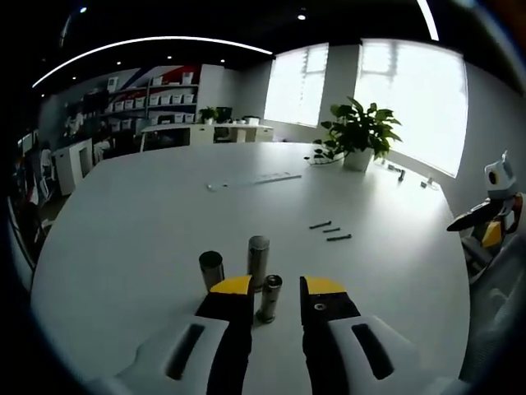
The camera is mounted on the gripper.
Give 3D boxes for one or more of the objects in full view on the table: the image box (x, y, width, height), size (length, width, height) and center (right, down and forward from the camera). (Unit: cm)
1. metal cylinder: [256, 275, 27, 48], [1.5, 1.2, 6.4], [0.3, 9.1, 12.9] cm

